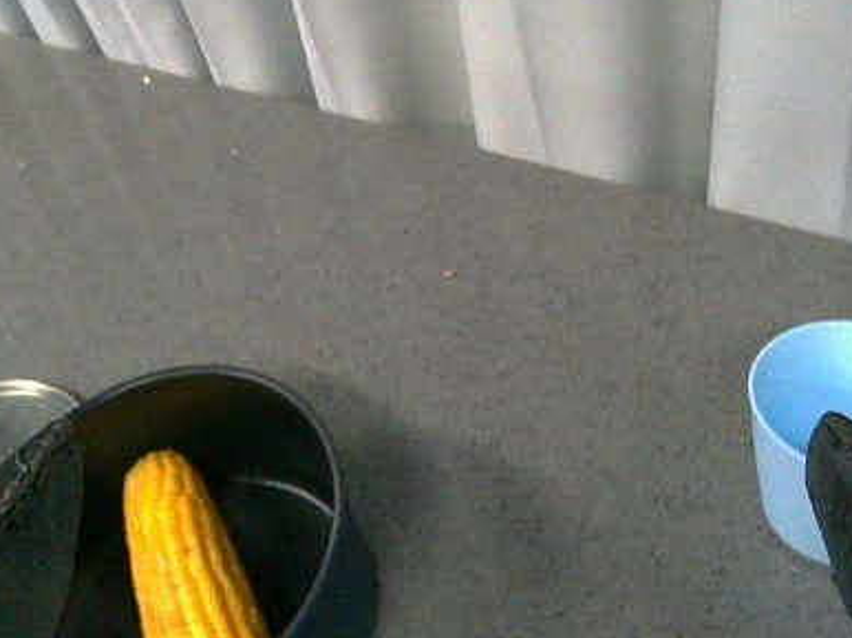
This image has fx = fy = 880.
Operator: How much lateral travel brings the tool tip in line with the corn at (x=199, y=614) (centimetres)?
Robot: Roughly 7.6 cm left.
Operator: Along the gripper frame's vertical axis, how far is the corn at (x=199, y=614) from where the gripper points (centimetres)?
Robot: Go 23.5 cm down.
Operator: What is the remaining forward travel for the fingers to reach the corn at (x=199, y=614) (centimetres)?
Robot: 15.4 cm more.
